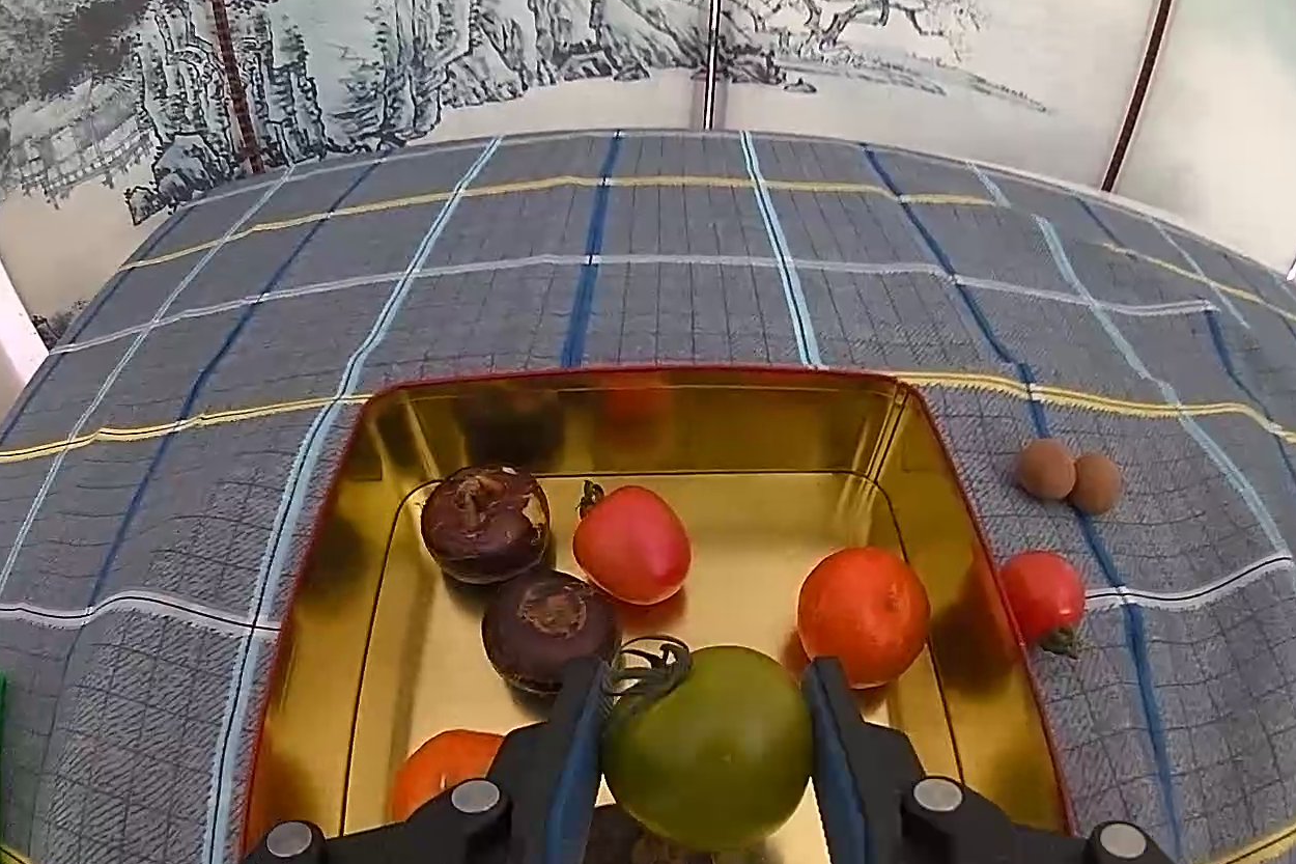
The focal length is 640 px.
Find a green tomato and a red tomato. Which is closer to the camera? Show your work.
Green tomato: pixel (709, 765), depth ≈ 9.2 cm
Red tomato: pixel (628, 540), depth ≈ 17.9 cm
Comparison: 9.2 < 17.9
Closer: green tomato
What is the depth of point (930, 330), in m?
0.30
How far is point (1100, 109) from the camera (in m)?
0.53
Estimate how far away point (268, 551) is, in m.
0.20
